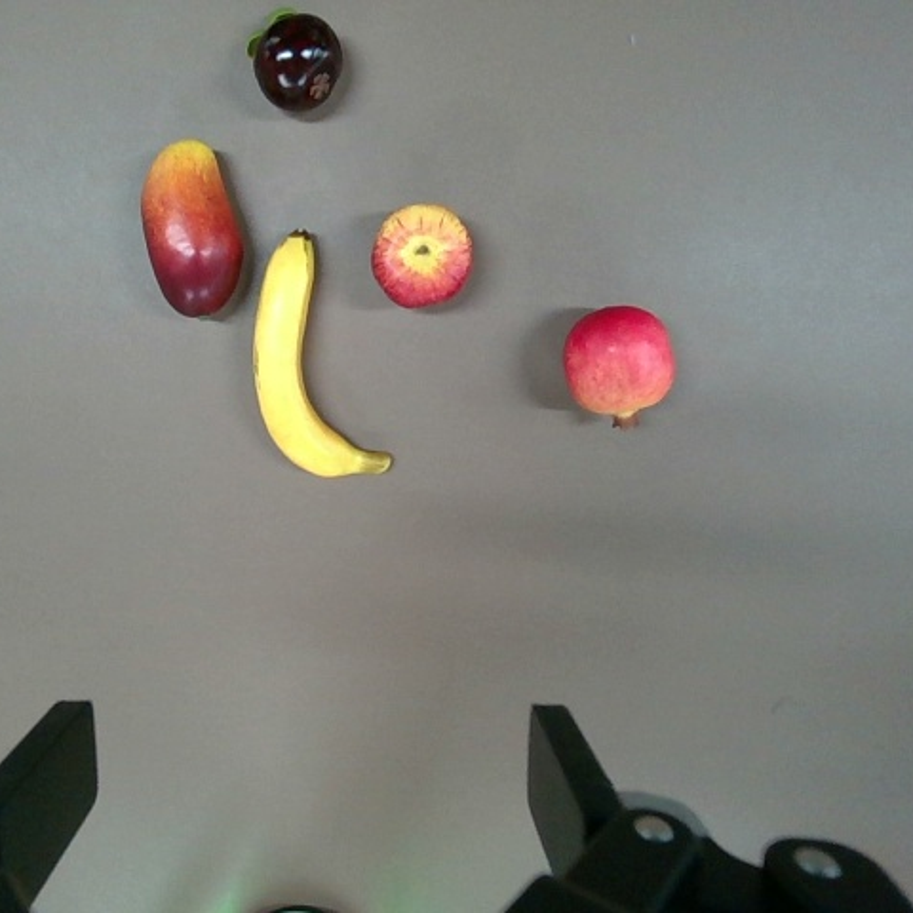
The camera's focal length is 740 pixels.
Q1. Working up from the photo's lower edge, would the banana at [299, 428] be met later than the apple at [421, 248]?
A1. No.

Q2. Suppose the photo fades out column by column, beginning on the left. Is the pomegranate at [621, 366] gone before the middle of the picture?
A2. No.

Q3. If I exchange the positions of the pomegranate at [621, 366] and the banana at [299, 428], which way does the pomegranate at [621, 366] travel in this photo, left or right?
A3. Left.

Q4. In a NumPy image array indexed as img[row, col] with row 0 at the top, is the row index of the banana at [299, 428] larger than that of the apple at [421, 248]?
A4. Yes.

